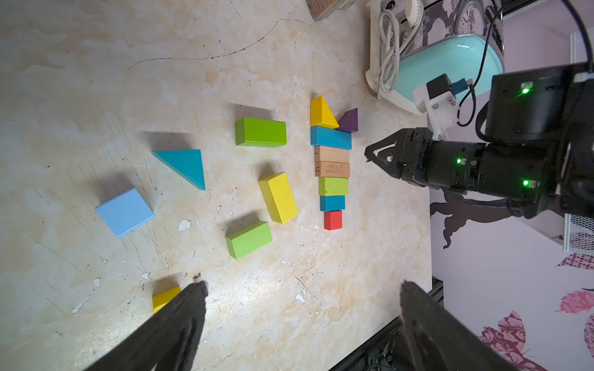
whats closer to the camera the surface at x=277, y=328 or the surface at x=96, y=339
Answer:
The surface at x=96, y=339
Depth-wise, the surface at x=345, y=177 or the surface at x=132, y=350: which comes first?
Answer:
The surface at x=132, y=350
What's the distance to the surface at x=343, y=68 from the camera position? A rough figure will do. Don't use digits.
Answer:
Four hundred twelve millimetres
What's the camera depth reading for the surface at x=536, y=356? A rough figure will do. Don't use digits.
Answer:
Five hundred sixteen millimetres
Estimate the distance between the camera and the surface at x=327, y=11. A rough figure will do. Don't use digits.
Answer:
Three hundred fifty millimetres
